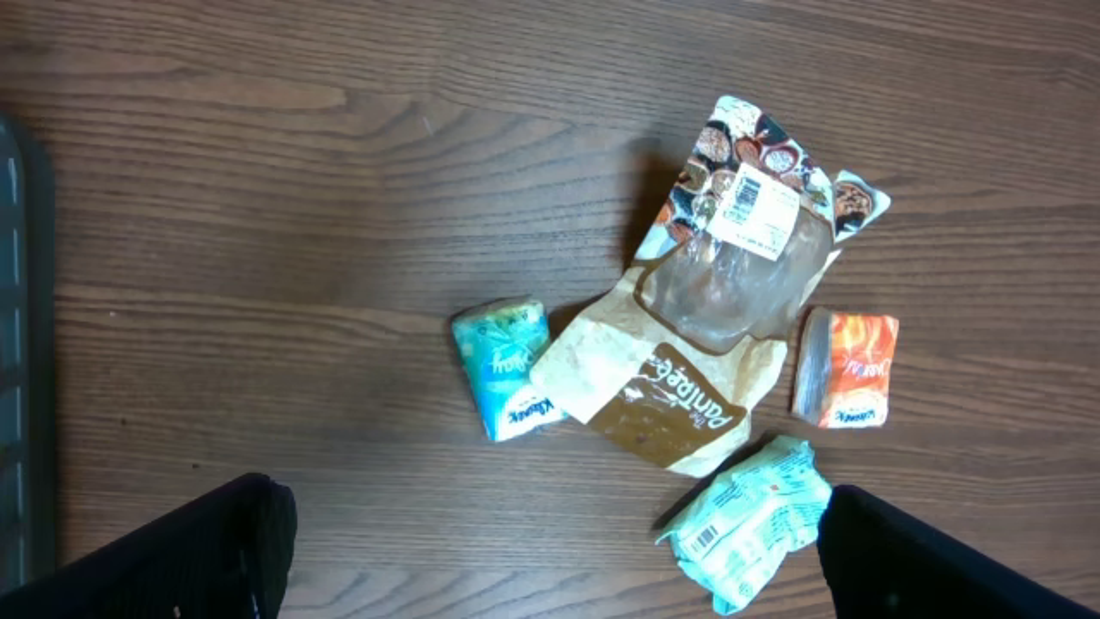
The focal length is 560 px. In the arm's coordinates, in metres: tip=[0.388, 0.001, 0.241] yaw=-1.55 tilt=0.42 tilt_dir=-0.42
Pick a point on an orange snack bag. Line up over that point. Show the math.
Orange snack bag: at (846, 355)
Going straight down, the gripper lands at: (475, 342)
Offset right in the image ≈ 0.232 m
Offset up in the image ≈ -0.010 m
Image right, in the arm's axes = (cos(yaw), sin(yaw)) = (cos(-1.55), sin(-1.55)) = (0.021, -1.000)
Image up, in the arm's axes = (-sin(yaw), cos(yaw)) = (1.000, 0.021)
Move = offset right × image right + offset up × image up = 0.232 × (0.021, -1.000) + (-0.010) × (1.000, 0.021) = (-0.005, -0.232) m
New position = tip + move = (0.388, 0.001) + (-0.005, -0.232) = (0.383, -0.231) m
Length of the move = √((-0.005)² + (-0.232)²) = 0.232 m
Lined up already (within 0.02 m)? 0.232 ≥ 0.02, so no
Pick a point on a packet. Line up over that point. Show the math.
Packet: at (750, 521)
Going straight down, the gripper lands at: (475, 342)
Offset right in the image ≈ 0.177 m
Offset up in the image ≈ -0.120 m
Image right, in the arm's axes = (cos(yaw), sin(yaw)) = (cos(-1.55), sin(-1.55)) = (0.021, -1.000)
Image up, in the arm's axes = (-sin(yaw), cos(yaw)) = (1.000, 0.021)
Move = offset right × image right + offset up × image up = 0.177 × (0.021, -1.000) + (-0.120) × (1.000, 0.021) = (-0.116, -0.180) m
New position = tip + move = (0.388, 0.001) + (-0.116, -0.180) = (0.272, -0.179) m
Length of the move = √((-0.116)² + (-0.180)²) = 0.214 m
Lined up already (within 0.02 m)? 0.214 ≥ 0.02, so no
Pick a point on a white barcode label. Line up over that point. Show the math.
White barcode label: at (753, 217)
Going straight down, the gripper lands at: (475, 342)
Offset right in the image ≈ 0.143 m
Offset up in the image ≈ 0.070 m
Image right, in the arm's axes = (cos(yaw), sin(yaw)) = (cos(-1.55), sin(-1.55)) = (0.021, -1.000)
Image up, in the arm's axes = (-sin(yaw), cos(yaw)) = (1.000, 0.021)
Move = offset right × image right + offset up × image up = 0.143 × (0.021, -1.000) + 0.070 × (1.000, 0.021) = (0.073, -0.142) m
New position = tip + move = (0.388, 0.001) + (0.073, -0.142) = (0.461, -0.141) m
Length of the move = √(0.073² + (-0.142)²) = 0.160 m
Lined up already (within 0.02 m)? 0.160 ≥ 0.02, so no
